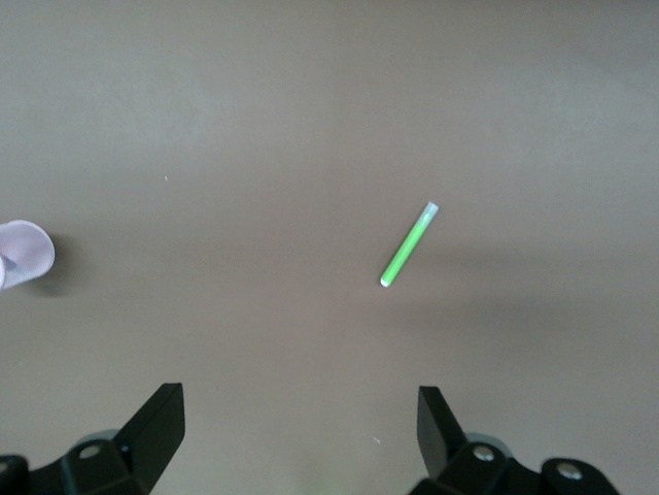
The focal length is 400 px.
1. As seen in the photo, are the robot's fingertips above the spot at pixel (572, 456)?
yes
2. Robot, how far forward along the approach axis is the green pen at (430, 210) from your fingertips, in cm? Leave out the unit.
39
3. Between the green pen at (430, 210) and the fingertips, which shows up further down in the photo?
the fingertips
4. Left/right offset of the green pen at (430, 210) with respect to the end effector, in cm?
15 to the right
